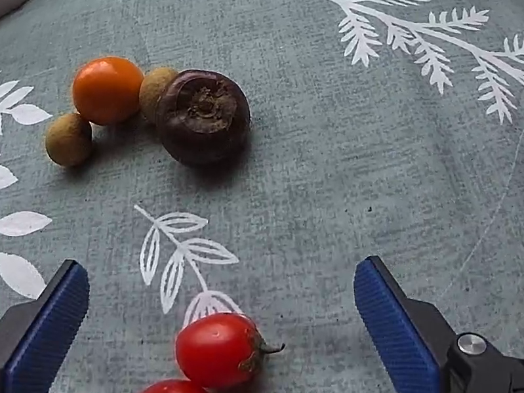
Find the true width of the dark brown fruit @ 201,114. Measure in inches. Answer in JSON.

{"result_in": 1.6}

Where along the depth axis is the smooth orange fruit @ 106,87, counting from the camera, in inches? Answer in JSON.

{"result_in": 7.7}

